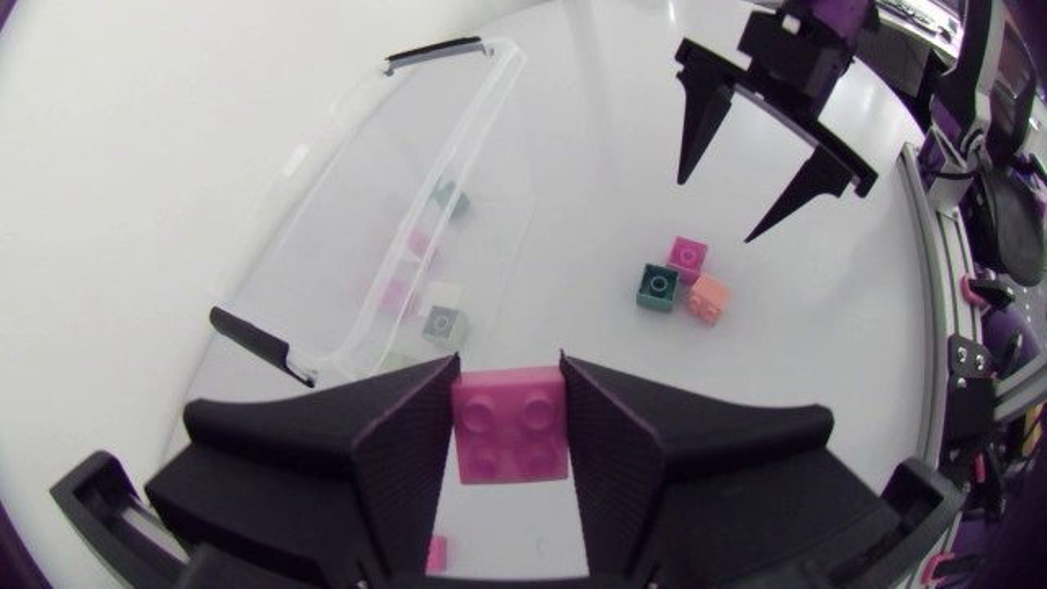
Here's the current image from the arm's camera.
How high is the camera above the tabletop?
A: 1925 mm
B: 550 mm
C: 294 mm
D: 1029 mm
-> C
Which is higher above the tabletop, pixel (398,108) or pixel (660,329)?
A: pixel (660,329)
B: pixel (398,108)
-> B
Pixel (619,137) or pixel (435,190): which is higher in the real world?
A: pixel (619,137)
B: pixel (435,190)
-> B
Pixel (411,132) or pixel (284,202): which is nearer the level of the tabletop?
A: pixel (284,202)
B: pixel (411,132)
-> B
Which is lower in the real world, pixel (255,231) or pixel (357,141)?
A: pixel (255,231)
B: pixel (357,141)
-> B
